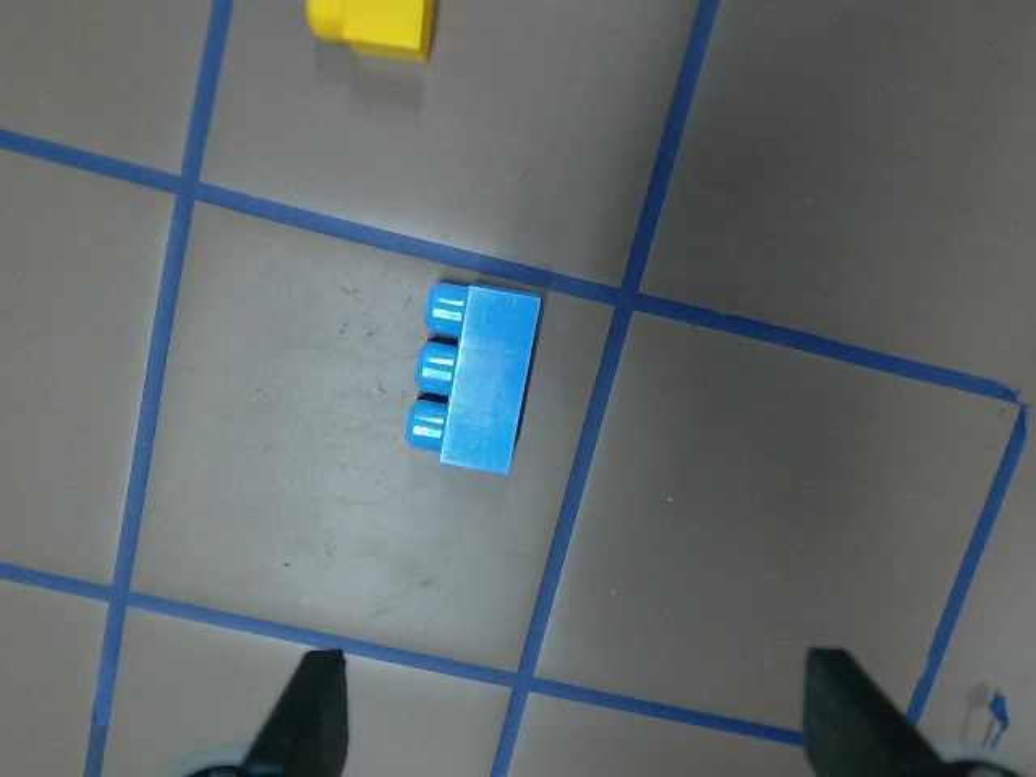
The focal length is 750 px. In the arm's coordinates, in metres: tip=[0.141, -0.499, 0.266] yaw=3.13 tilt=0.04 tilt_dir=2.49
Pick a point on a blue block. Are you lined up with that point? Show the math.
Blue block: pixel (479, 371)
Where the gripper would land: (534, 429)
Gap right in the picture ≈ -0.028 m
Gap up in the picture ≈ 0.038 m
Picture right, in the arm's axes = (cos(yaw), sin(yaw)) = (cos(3.13), sin(3.13)) = (-1.000, 0.012)
Picture up, in the arm's axes = (-sin(yaw), cos(yaw)) = (-0.012, -1.000)
Move = gap right * picture right + gap up * picture up = -0.028 * (-1.000, 0.012) + 0.038 * (-0.012, -1.000) = (0.028, -0.038) m
Goal = tip + move = (0.141, -0.499) + (0.028, -0.038) = (0.169, -0.537) m
Distance to move = sqrt(0.028^2 + (-0.038)^2) = 0.047 m
Lined up (within 0.02 m)? 0.047 >= 0.02, so no
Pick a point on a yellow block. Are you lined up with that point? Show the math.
Yellow block: pixel (379, 28)
Where the gripper would land: (534, 429)
Gap right in the picture ≈ -0.072 m
Gap up in the picture ≈ 0.208 m
Picture right, in the arm's axes = (cos(yaw), sin(yaw)) = (cos(3.13), sin(3.13)) = (-1.000, 0.012)
Picture up, in the arm's axes = (-sin(yaw), cos(yaw)) = (-0.012, -1.000)
Move = gap right * picture right + gap up * picture up = -0.072 * (-1.000, 0.012) + 0.208 * (-0.012, -1.000) = (0.070, -0.209) m
Goal = tip + move = (0.141, -0.499) + (0.070, -0.209) = (0.211, -0.708) m
Distance to move = sqrt(0.070^2 + (-0.209)^2) = 0.220 m
Lined up (within 0.02 m)? 0.220 >= 0.02, so no
